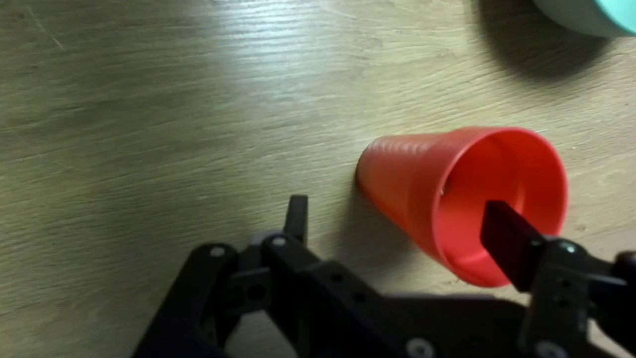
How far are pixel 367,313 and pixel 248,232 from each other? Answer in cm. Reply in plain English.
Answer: Around 16.8 cm.
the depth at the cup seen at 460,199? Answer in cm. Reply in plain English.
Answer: It's roughly 23.2 cm from the lens.
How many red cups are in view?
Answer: One red cup
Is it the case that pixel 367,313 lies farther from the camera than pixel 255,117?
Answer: No.
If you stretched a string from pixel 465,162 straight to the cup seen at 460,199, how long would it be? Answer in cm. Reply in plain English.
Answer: 2.3 cm
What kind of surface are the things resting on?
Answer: A wood-grain surface
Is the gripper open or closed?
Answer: The gripper is open.
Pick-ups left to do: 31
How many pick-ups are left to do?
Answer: 31 pick-ups
